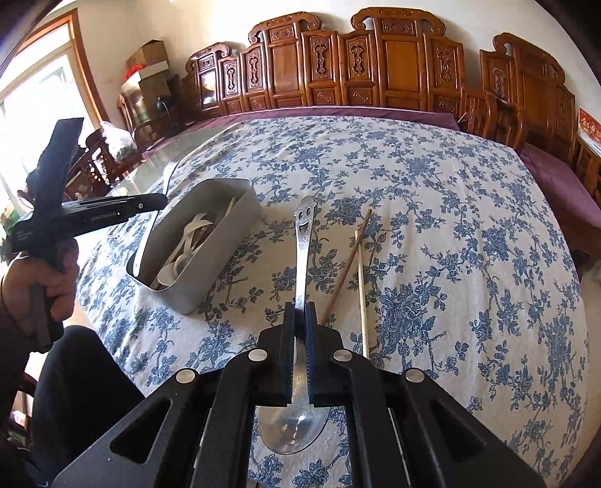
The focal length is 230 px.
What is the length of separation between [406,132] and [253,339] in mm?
585

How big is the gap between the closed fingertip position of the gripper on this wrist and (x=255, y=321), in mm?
121

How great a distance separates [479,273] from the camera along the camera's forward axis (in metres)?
0.214

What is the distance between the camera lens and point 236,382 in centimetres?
6.4

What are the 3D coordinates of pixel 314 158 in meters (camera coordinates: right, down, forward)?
(0.032, -0.194, 0.447)

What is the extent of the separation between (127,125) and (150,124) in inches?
12.07

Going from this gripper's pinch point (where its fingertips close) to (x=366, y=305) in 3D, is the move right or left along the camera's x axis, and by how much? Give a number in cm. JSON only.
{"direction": "right", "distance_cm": 6.7}

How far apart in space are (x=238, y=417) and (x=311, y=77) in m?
1.508

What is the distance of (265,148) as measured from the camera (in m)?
0.535

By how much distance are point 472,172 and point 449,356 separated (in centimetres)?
37.4

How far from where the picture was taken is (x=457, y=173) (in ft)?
1.140

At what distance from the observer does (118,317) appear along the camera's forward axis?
0.267m

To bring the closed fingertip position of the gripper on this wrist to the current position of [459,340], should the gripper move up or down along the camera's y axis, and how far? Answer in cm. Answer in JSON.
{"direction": "down", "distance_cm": 4.9}

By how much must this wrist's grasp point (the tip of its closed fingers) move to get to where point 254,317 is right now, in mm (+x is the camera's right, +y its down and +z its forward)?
(-49, 32, 110)

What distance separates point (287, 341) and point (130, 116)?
87.54 inches

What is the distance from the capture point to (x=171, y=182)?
1.749ft

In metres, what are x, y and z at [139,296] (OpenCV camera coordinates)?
(-0.240, 0.065, 0.285)

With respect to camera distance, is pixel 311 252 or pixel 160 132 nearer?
pixel 311 252

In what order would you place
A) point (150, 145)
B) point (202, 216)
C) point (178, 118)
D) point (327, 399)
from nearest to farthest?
point (327, 399) < point (202, 216) < point (150, 145) < point (178, 118)

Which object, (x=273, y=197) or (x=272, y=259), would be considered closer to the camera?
(x=272, y=259)

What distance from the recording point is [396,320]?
0.207 metres

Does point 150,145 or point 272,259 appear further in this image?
point 150,145

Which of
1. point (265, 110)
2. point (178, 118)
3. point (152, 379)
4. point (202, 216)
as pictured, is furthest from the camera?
point (178, 118)

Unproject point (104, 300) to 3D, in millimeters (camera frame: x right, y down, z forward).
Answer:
(-341, 83, 294)

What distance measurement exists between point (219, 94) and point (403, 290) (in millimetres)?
1870

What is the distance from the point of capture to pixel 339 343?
9.1cm

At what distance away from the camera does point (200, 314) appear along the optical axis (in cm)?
25.1
